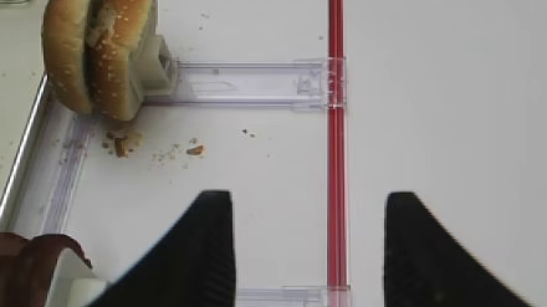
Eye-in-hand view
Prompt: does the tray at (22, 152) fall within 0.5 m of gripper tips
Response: Yes

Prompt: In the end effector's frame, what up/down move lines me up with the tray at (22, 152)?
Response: Down 0.108 m

